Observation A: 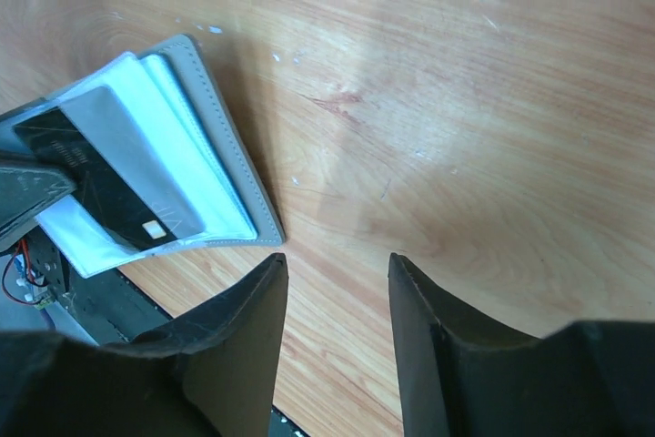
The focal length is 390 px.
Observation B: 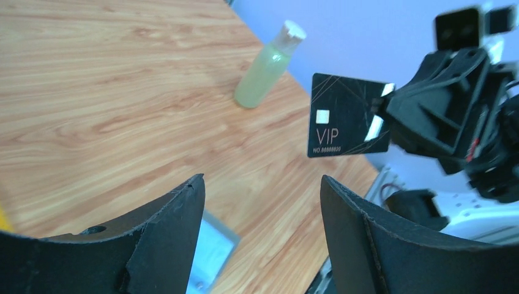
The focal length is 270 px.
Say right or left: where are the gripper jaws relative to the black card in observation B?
left
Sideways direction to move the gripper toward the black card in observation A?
left
